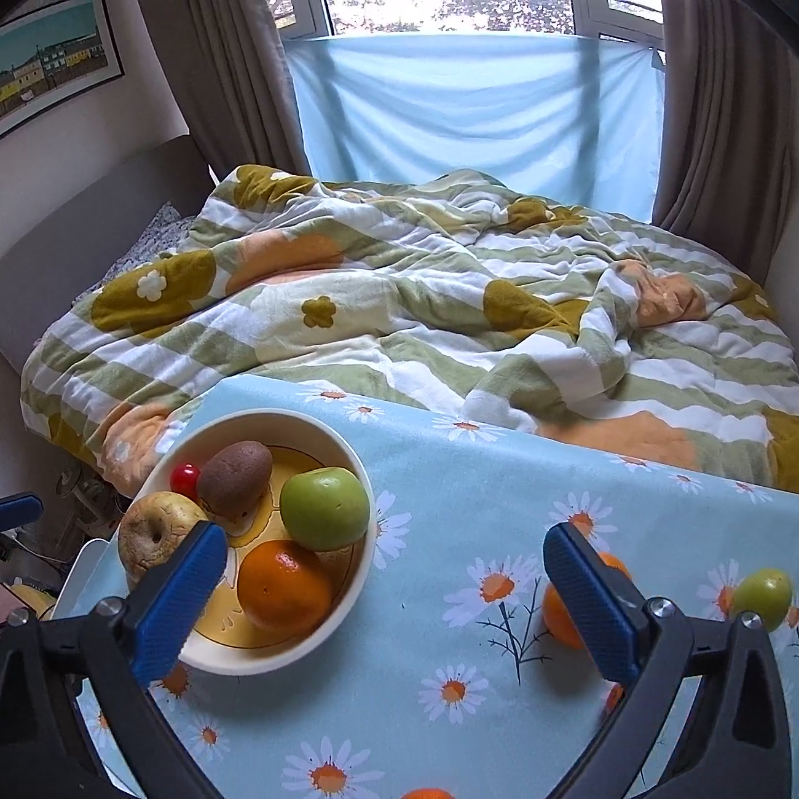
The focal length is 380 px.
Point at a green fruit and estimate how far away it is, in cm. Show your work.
Position in the image: (324, 506)
Opposite edges: (282, 520), (368, 499)
Size in pixels = sqrt((368 - 282)**2 + (520 - 499)**2) = 89 px
Real size ~ 5.0 cm
Distance = focal length * real size / size in pixels = 380 * 5.0 / 89 = 21.3 cm
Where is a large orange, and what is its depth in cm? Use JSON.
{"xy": [283, 584], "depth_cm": 18.8}
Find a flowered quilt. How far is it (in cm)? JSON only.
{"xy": [464, 298], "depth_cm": 61.6}
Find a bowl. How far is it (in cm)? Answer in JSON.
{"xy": [300, 442], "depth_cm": 28.9}
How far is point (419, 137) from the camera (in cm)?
107.3
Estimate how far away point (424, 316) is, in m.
0.65
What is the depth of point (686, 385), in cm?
49.0
